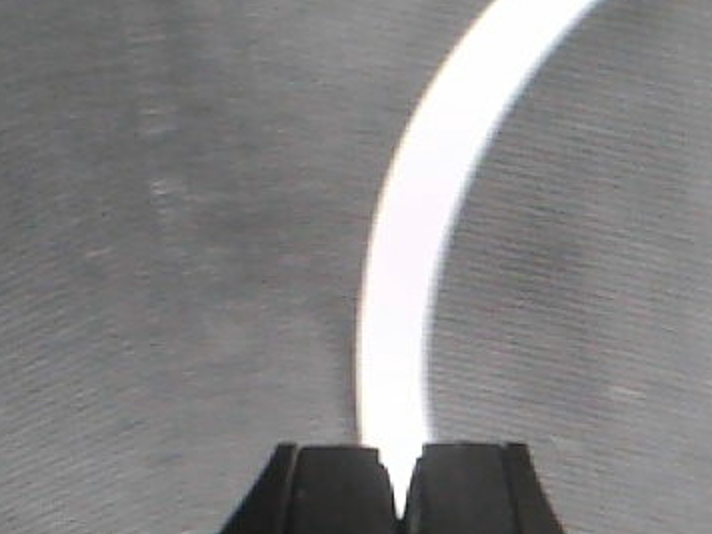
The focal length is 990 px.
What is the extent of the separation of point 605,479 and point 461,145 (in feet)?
0.209

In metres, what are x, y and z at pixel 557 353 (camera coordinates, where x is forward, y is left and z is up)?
(0.167, -0.034, -0.015)

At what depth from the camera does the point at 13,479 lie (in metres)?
0.171

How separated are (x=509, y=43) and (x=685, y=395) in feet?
0.222

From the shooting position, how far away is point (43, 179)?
0.162m

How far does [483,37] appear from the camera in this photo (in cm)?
14.8

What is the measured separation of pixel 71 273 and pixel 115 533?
0.045 metres

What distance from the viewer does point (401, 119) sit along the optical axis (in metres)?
0.158

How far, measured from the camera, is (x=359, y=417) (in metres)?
0.164

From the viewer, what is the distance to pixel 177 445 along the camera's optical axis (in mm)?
169

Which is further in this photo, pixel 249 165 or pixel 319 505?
pixel 249 165

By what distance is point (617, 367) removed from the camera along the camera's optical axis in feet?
0.550

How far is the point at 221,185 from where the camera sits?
162mm

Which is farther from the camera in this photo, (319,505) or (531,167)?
(531,167)

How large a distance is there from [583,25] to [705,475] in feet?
0.261

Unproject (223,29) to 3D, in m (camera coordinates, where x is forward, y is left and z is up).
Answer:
(0.157, 0.021, 0.038)

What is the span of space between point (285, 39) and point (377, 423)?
2.51 inches

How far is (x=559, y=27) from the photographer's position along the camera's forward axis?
148 millimetres

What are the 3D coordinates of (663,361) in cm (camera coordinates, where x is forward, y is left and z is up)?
(16.8, -5.2, -1.6)

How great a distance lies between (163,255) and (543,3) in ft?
0.239

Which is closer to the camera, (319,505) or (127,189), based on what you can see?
(319,505)
